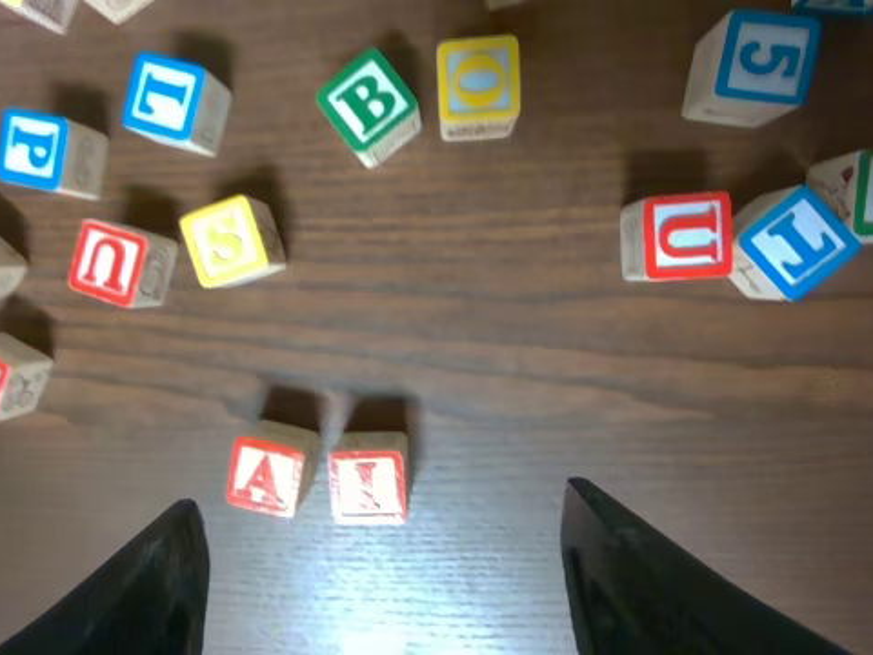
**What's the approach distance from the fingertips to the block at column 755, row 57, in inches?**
The remaining forward travel before the fingers are even with the block at column 755, row 57 is 6.0 inches.

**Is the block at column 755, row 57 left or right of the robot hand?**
Horizontally, the block at column 755, row 57 is offset from the gripper to the right.

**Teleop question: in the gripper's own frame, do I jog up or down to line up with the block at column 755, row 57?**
To aim directly at the block at column 755, row 57, the end effector must shift, in its own frame, up.

